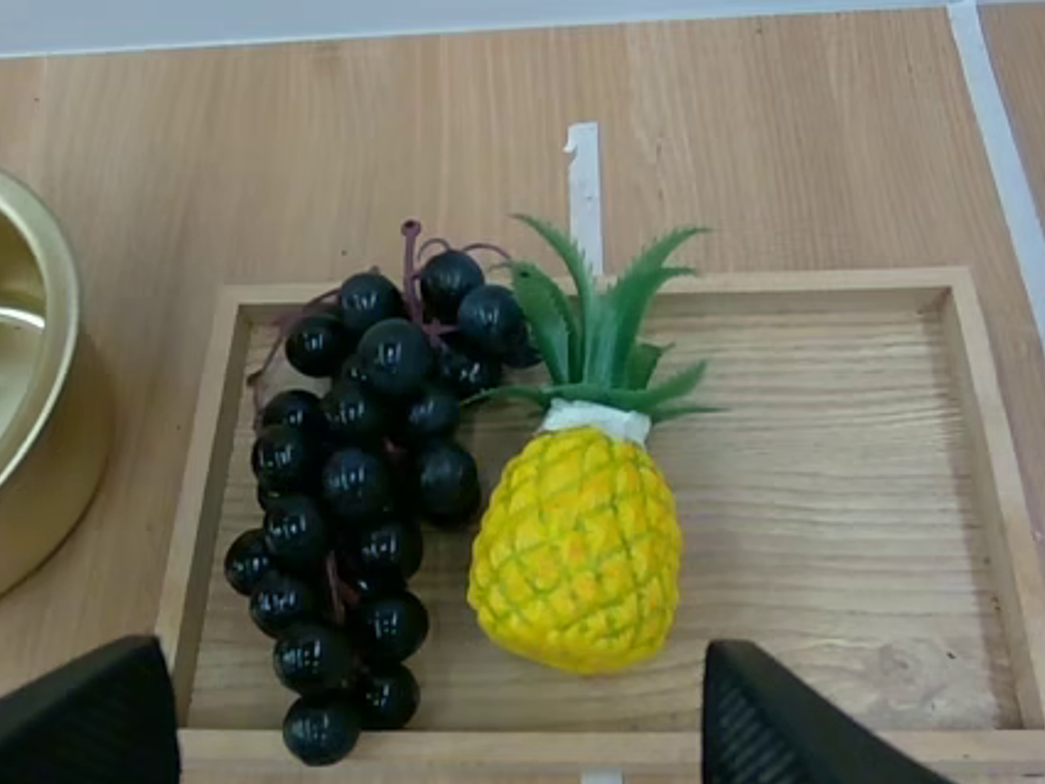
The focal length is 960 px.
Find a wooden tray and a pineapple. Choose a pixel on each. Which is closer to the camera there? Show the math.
Wooden tray: pixel (851, 497), depth ≈ 30.4 cm
Pineapple: pixel (574, 583), depth ≈ 23.9 cm
Comparison: 23.9 < 30.4
Answer: pineapple
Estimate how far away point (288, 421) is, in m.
0.29
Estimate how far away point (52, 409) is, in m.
0.27
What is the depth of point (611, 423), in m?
0.27
